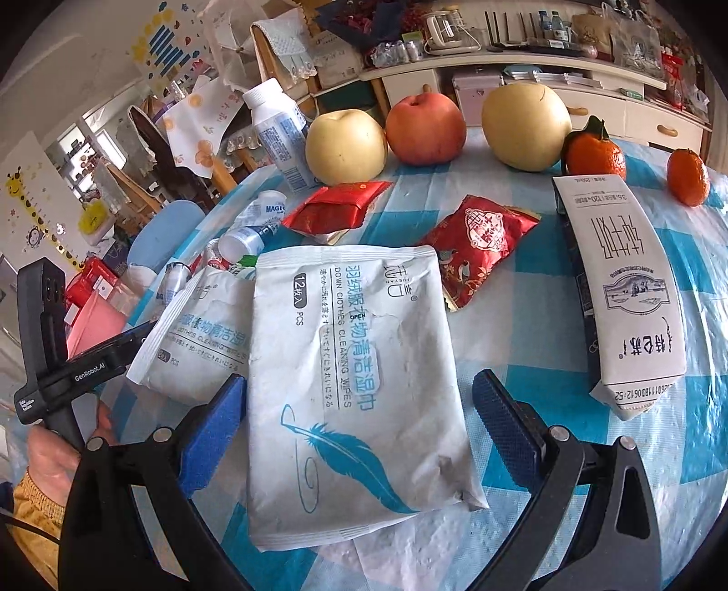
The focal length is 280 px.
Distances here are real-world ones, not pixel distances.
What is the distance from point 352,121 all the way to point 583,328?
23.1 centimetres

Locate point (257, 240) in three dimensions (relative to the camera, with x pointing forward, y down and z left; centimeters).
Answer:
(23.2, -5.0, 9.1)

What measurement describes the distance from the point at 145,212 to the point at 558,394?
7.248ft

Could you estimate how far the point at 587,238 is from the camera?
10.5 cm

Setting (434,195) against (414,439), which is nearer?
(414,439)

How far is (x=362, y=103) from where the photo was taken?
1.164 m

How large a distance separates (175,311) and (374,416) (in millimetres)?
148

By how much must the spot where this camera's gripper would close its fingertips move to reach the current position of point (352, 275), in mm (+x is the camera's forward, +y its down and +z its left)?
(5, -47, 5)

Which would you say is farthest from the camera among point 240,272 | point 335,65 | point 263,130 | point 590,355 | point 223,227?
point 335,65

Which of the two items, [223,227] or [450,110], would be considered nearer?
[450,110]

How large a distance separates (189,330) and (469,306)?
155 mm

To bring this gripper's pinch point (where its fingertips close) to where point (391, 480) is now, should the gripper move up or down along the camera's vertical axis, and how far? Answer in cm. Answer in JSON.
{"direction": "down", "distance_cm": 2.3}

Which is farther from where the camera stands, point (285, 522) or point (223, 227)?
point (223, 227)

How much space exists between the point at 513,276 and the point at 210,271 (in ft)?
0.628

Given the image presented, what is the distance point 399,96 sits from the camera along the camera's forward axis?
1.008 metres

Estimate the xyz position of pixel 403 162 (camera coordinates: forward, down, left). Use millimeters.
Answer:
(258, -136, -45)

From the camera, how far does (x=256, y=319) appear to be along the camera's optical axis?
0.117 m

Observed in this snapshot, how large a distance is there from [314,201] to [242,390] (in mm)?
144

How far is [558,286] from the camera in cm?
12.5

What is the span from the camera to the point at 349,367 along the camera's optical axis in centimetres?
10.6

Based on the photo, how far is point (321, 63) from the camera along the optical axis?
106.7 centimetres

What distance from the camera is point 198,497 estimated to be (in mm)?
119

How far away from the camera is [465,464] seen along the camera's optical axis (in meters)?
0.075

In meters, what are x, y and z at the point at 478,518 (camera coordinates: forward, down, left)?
(0.078, 0.089, -0.048)

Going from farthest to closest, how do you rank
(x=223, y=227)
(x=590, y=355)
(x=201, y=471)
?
(x=223, y=227) → (x=590, y=355) → (x=201, y=471)

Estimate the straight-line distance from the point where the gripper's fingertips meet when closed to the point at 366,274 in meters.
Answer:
0.047

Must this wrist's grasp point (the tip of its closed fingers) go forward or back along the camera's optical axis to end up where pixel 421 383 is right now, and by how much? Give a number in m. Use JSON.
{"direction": "back", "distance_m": 0.033}
